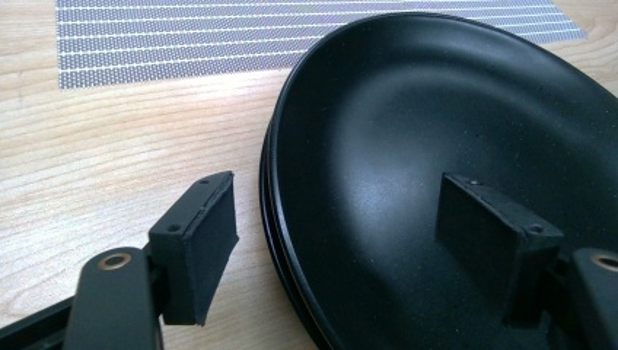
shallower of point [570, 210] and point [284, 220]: point [284, 220]
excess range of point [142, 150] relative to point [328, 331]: 6 cm
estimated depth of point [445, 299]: 13 cm
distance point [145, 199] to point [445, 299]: 14 cm
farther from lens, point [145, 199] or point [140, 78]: point [140, 78]
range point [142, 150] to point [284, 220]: 9 cm
